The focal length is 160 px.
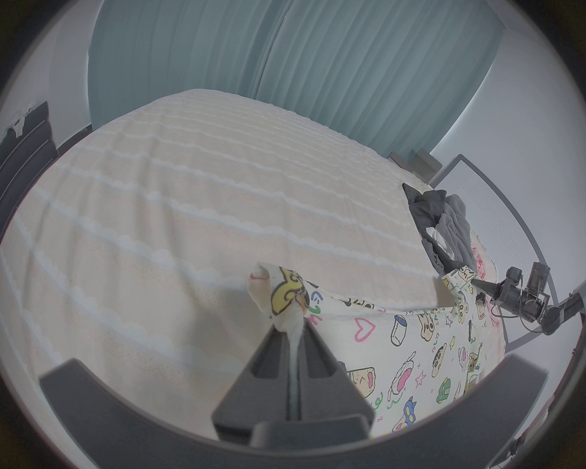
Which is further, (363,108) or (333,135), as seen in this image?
(363,108)

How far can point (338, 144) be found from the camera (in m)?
0.643

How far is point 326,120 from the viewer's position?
1.033 meters

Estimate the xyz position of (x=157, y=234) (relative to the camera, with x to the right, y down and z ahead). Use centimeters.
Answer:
(-15.0, -0.1, 14.4)

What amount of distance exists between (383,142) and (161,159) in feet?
5.177

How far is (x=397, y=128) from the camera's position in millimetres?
1053

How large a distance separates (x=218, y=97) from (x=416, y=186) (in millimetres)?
1198

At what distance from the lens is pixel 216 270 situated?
15.0 centimetres

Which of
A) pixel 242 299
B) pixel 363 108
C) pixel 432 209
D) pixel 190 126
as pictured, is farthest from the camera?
pixel 363 108

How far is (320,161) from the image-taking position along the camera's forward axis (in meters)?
0.419

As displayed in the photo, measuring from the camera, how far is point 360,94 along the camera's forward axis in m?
0.863

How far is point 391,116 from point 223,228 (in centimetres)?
153.7

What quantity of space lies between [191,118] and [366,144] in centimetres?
134.4

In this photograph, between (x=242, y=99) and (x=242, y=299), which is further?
(x=242, y=99)

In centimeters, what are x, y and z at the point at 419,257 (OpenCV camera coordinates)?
(31.5, 5.5, 32.5)

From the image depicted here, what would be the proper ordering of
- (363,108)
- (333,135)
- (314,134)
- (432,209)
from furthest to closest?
1. (363,108)
2. (333,135)
3. (314,134)
4. (432,209)

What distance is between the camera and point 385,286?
0.224 metres

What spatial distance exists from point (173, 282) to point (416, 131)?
189.6 centimetres

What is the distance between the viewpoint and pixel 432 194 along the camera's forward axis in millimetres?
468

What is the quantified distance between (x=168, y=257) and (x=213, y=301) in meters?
0.066

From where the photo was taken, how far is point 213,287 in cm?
13.9

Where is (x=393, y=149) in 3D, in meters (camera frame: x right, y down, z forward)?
(0.987, -0.834, 1.266)
